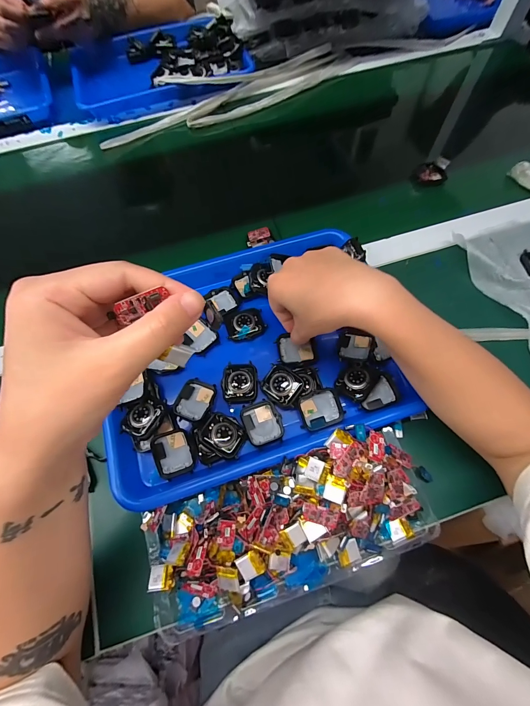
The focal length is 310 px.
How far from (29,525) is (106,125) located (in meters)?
0.658

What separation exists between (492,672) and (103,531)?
0.322 m

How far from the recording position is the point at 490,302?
0.375 meters

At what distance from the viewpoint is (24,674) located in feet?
0.649

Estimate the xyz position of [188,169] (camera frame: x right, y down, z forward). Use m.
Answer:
(-0.244, -0.585, 0.986)

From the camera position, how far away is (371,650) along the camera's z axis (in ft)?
0.762

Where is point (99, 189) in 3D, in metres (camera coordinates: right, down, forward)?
(-0.474, -0.468, 0.890)

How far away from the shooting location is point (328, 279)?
24.7 centimetres

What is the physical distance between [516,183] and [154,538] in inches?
25.66

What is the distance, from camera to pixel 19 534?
16.1cm

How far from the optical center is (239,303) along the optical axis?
0.373 metres

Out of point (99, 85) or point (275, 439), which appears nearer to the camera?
point (275, 439)

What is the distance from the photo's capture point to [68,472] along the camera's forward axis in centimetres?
17.2

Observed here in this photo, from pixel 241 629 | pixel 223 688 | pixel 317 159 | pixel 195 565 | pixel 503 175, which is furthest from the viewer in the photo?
pixel 317 159

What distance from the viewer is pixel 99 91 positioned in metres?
0.575

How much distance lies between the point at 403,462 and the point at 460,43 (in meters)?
0.813

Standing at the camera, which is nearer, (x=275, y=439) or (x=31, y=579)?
(x=31, y=579)

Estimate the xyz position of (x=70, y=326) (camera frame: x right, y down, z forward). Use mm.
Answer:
(-85, -12, 136)

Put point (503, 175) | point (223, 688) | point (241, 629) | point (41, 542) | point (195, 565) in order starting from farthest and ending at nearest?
point (503, 175), point (241, 629), point (223, 688), point (195, 565), point (41, 542)

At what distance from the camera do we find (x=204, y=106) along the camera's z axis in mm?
558

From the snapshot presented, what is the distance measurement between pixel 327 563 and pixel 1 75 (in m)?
1.044

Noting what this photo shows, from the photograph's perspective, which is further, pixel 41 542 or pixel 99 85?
pixel 99 85

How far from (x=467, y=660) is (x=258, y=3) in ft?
2.819
